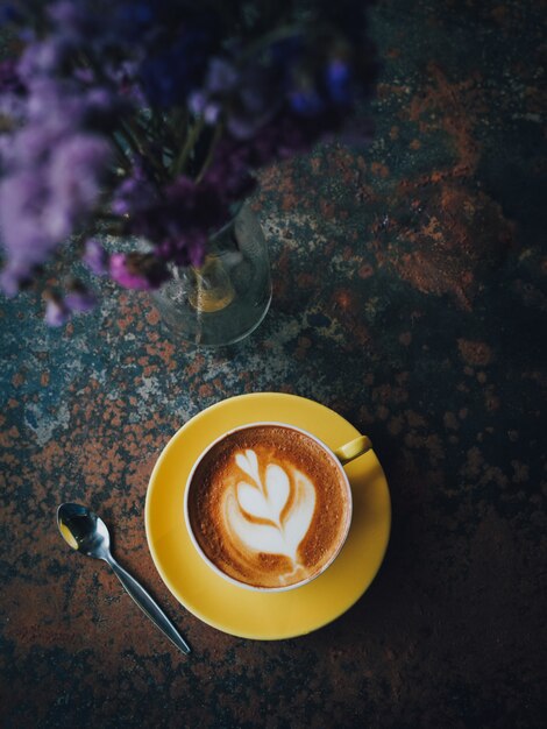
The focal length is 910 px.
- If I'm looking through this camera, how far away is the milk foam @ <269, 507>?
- Maybe 20.4 inches.
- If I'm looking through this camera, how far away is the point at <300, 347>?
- Maybe 22.6 inches.
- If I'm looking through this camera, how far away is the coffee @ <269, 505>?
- Maybe 20.4 inches.
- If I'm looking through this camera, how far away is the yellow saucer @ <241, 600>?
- Maybe 20.6 inches.
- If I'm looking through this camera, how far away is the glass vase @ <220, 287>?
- Maybe 21.2 inches.
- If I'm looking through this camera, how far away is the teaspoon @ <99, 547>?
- Maybe 21.7 inches.
